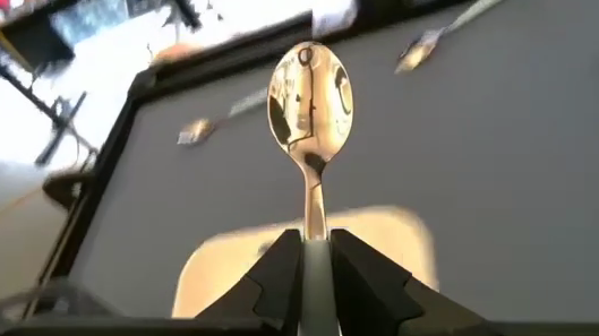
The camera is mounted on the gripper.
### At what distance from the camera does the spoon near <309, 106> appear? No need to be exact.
About 12 cm from the camera.

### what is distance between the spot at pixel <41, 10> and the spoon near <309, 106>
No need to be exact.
roughly 209 cm

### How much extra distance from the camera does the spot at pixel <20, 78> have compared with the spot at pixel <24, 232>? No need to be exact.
Looks like 38 cm.

